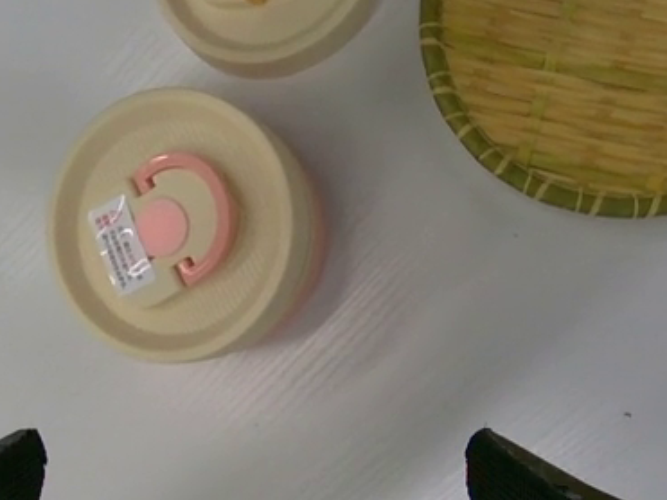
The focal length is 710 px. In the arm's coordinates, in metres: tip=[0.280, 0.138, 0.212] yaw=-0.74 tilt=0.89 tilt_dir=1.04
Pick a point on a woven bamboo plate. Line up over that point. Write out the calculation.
Woven bamboo plate: pixel (637, 63)
Where the gripper would land: (357, 386)
Gap right in the picture ~ 0.122 m
Gap up in the picture ~ 0.141 m
Picture right, in the arm's axes = (cos(yaw), sin(yaw)) = (cos(-0.74), sin(-0.74)) = (0.738, -0.674)
Picture up, in the arm's axes = (-sin(yaw), cos(yaw)) = (0.674, 0.738)
Move = gap right * picture right + gap up * picture up = 0.122 * (0.738, -0.674) + 0.141 * (0.674, 0.738) = (0.185, 0.022) m
Target = tip + move = (0.280, 0.138) + (0.185, 0.022) = (0.465, 0.160) m
Length of the move = sqrt(0.185**2 + 0.022**2) = 0.186 m
Lined up to begin with (within 0.02 m)? 0.186 >= 0.02, so no
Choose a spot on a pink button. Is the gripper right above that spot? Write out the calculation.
Pink button: pixel (162, 225)
Where the gripper would land: (357, 386)
Gap right in the picture ~ -0.073 m
Gap up in the picture ~ 0.070 m
Picture right, in the arm's axes = (cos(yaw), sin(yaw)) = (cos(-0.74), sin(-0.74)) = (0.738, -0.674)
Picture up, in the arm's axes = (-sin(yaw), cos(yaw)) = (0.674, 0.738)
Move = gap right * picture right + gap up * picture up = -0.073 * (0.738, -0.674) + 0.070 * (0.674, 0.738) = (-0.007, 0.101) m
Target = tip + move = (0.280, 0.138) + (-0.007, 0.101) = (0.273, 0.239) m
Length of the move = sqrt((-0.007)**2 + 0.101**2) = 0.101 m
Lined up (within 0.02 m)? 0.101 >= 0.02, so no
